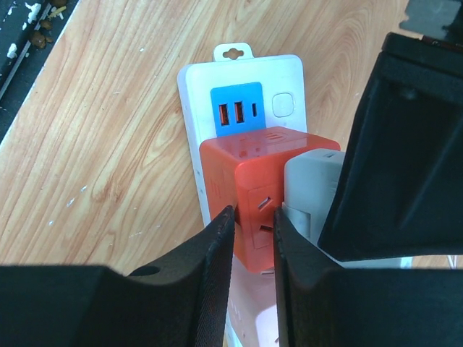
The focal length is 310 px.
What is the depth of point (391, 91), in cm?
8.3
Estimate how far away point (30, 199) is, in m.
0.18
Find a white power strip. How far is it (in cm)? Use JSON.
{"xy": [275, 70], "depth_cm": 19.0}
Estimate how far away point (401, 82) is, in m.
0.08
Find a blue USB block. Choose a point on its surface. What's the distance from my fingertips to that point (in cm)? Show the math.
Where the fingertips would meet: at (253, 212), depth ≈ 14.9 cm
Blue USB block: at (237, 100), depth ≈ 18.4 cm
Ahead = object depth - fingertip depth = 18.4 - 14.9 = 3.5 cm
Right of the fingertips ≈ -1.1 cm
Down from the fingertips ≈ -6.2 cm
Total distance = √(ahead² + right² + down²) = √(3.5² + (-1.1)² + (-6.2)²) = 7.2 cm
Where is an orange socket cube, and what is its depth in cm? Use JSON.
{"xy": [244, 158], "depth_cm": 14.0}
